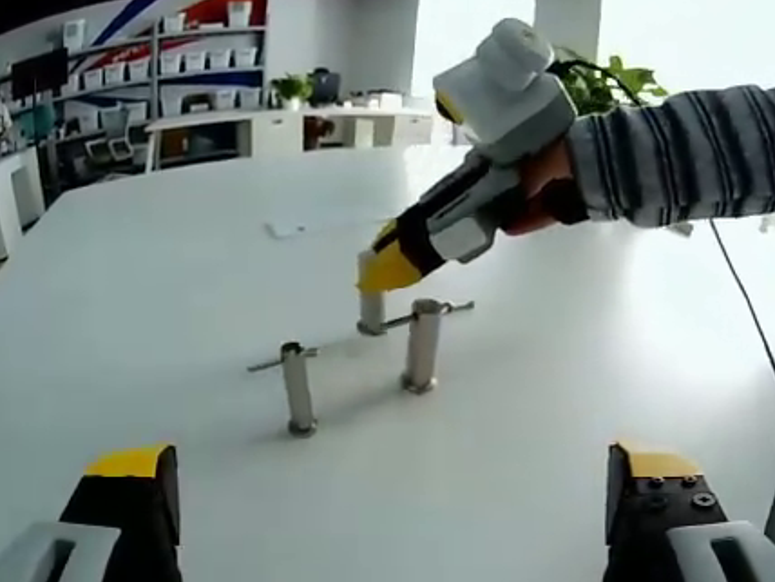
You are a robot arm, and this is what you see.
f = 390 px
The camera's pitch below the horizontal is 30°.
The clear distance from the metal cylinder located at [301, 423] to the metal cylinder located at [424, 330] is 68 mm.
